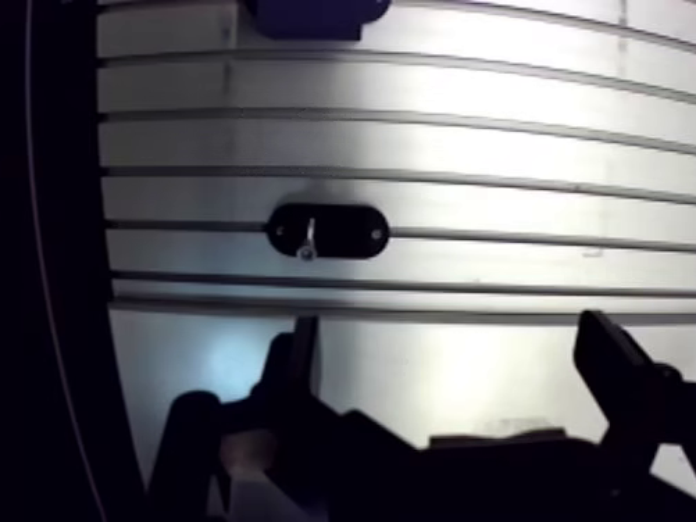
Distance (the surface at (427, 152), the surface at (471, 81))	7.2cm
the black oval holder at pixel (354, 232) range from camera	45.1cm
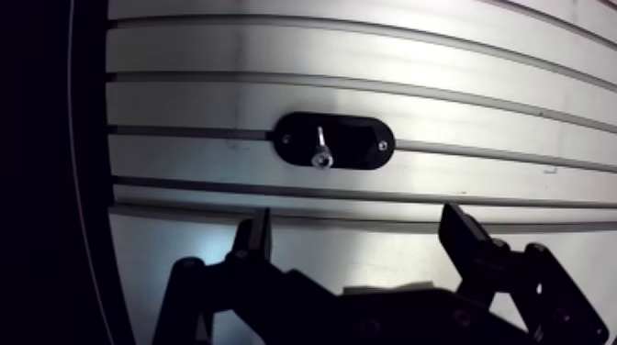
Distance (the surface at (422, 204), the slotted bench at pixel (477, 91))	12.1cm
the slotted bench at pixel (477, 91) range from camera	28.8cm
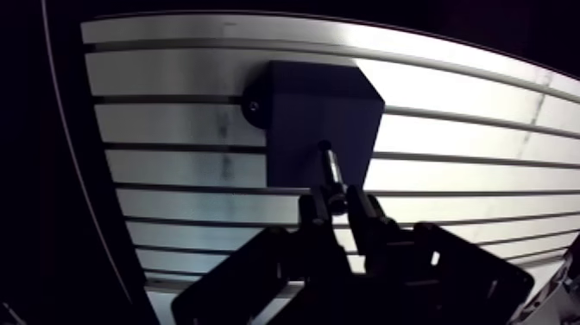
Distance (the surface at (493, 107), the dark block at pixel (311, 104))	21.9cm
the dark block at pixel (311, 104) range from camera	20.6cm
